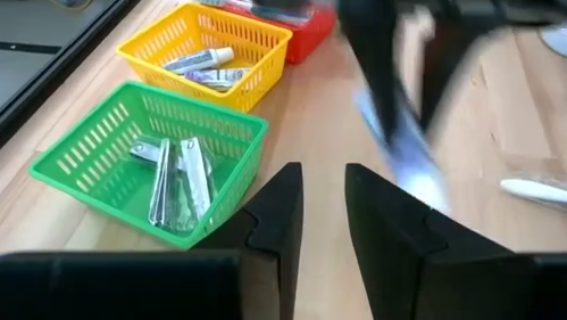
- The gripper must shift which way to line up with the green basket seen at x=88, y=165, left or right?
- Left.
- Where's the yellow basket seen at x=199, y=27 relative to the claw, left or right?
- Left.
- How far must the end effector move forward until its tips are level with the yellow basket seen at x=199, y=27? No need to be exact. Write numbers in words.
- Thirty-six centimetres.
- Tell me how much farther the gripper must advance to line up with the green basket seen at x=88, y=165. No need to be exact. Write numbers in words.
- Eighteen centimetres.
